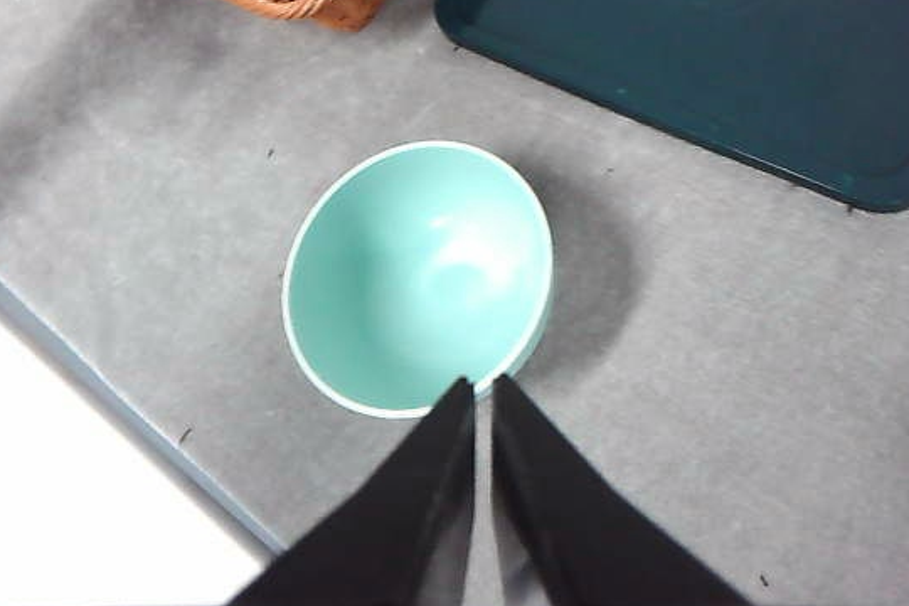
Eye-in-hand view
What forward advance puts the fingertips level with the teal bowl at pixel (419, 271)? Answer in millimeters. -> 232 millimeters
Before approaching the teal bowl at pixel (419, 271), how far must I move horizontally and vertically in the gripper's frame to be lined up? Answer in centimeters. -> 3 centimeters left, 9 centimeters down
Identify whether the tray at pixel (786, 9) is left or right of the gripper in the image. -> Right
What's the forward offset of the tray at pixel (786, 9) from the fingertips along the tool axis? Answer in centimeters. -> 27 centimeters
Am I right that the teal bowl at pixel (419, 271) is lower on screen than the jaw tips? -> No
